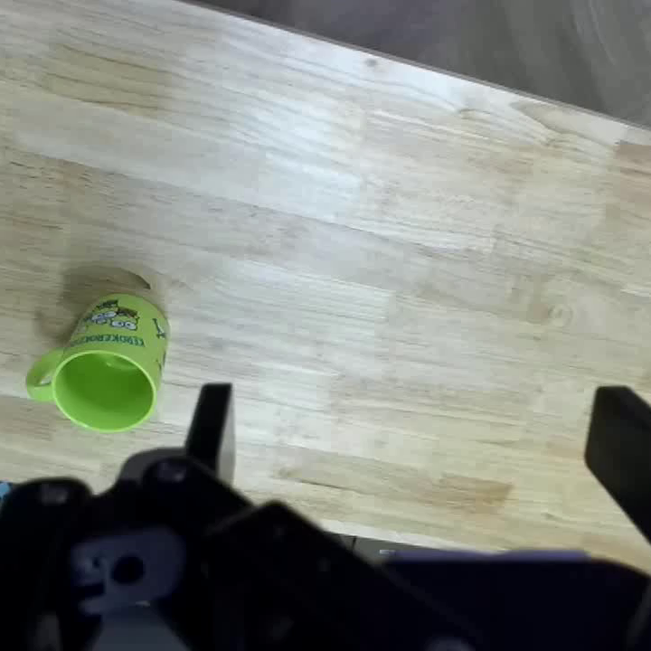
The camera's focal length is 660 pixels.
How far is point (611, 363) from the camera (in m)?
0.662
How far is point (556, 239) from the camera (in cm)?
58.8
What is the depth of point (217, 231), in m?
0.575
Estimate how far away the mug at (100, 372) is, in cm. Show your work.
True size ≈ 12.1 cm
Endpoints: (73, 420), (143, 299)
Size in pixels = sqrt((143 - 73)^2 + (420 - 299)^2) = 140 px
Distance = focal length * true size / size in pixels = 660 * 12.1 / 140 = 57.0 cm
